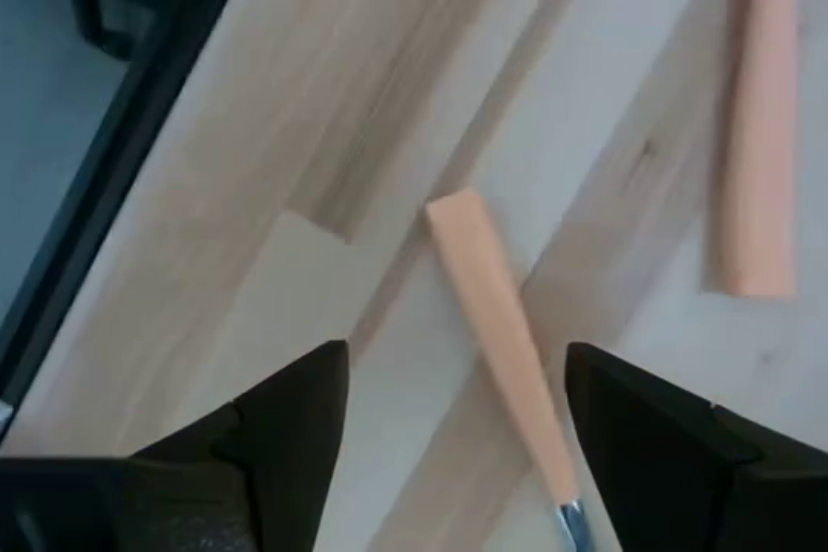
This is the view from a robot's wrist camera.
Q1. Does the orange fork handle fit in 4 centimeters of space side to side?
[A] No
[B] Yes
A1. B

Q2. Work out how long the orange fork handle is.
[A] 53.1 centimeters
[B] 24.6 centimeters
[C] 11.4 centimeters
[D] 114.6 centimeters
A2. C

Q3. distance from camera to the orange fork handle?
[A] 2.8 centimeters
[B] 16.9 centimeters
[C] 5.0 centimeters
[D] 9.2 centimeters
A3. B

